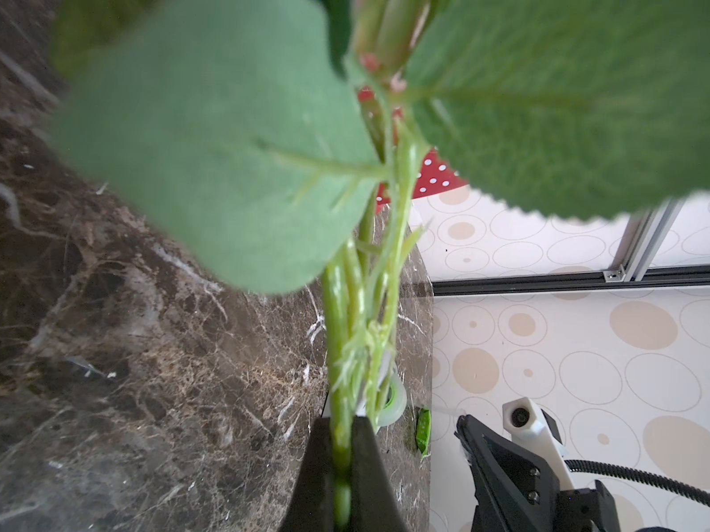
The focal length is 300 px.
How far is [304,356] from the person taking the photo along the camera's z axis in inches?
10.22

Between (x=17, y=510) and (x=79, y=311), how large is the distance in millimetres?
66

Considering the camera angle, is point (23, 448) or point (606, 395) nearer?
point (23, 448)

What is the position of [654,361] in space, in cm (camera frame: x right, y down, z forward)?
(60.5, 18.0, 64.1)

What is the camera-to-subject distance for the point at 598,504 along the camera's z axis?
222 millimetres

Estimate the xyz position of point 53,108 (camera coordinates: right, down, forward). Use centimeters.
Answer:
(-12.3, -6.0, 11.4)

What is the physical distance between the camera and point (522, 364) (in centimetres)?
72.6

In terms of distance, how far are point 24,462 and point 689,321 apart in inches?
38.43

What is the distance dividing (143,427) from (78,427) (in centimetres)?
2.7

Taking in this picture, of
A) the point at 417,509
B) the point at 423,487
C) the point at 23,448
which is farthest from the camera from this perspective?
the point at 423,487

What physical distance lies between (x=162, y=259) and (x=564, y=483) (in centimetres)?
34.4

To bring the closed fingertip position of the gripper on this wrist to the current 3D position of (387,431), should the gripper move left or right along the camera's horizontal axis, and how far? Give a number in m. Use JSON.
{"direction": "right", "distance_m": 0.050}

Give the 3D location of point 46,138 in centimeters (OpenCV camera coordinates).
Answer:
(-12.3, -4.8, 11.1)

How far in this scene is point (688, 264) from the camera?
2.212ft

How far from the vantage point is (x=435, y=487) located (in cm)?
64.7

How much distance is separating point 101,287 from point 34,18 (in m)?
0.103

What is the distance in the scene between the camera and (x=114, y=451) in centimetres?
12.4

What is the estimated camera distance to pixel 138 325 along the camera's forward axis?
0.449 ft

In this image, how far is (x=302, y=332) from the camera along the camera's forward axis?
259 millimetres

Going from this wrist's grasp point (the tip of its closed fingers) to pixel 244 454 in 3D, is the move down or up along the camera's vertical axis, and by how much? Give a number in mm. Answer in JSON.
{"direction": "down", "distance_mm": 64}

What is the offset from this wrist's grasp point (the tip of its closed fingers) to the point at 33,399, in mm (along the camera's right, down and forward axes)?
(-113, -4, 7)

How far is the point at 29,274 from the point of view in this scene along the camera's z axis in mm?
104

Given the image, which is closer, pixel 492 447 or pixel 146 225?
pixel 146 225

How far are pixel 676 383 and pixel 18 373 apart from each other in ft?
3.010

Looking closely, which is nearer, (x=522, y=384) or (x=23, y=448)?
(x=23, y=448)

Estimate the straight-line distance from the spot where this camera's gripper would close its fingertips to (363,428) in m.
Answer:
0.014

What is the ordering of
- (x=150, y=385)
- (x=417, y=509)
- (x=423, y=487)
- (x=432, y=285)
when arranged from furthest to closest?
(x=432, y=285)
(x=423, y=487)
(x=417, y=509)
(x=150, y=385)
